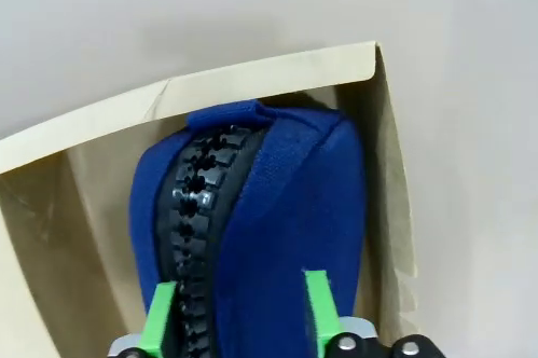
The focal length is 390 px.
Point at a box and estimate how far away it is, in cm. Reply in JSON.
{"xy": [14, 273], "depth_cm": 17.0}
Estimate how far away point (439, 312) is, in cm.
26.1
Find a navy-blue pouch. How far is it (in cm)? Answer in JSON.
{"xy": [249, 200], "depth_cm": 13.5}
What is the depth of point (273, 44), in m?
0.223
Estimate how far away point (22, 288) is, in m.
0.171
